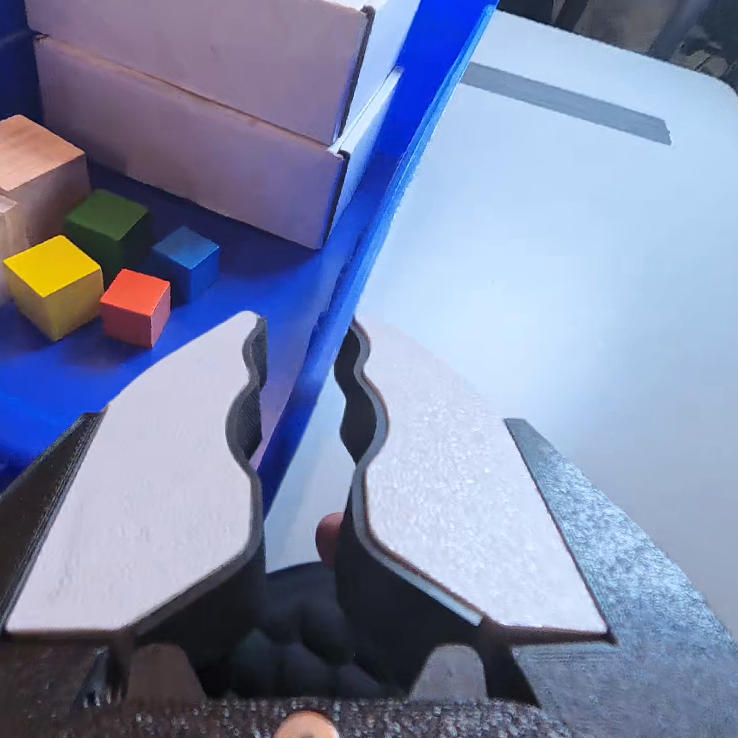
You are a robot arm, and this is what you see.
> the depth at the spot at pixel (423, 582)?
~7 cm
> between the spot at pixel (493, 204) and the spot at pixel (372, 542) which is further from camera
The spot at pixel (493, 204)
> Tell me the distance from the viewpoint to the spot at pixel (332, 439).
~22 cm
